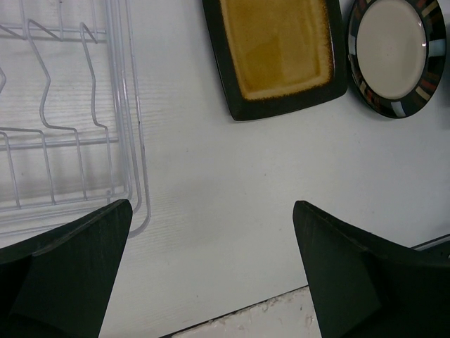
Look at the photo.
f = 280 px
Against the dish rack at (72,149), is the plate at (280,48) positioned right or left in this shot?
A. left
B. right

B

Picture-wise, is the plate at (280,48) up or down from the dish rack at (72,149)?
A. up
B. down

A

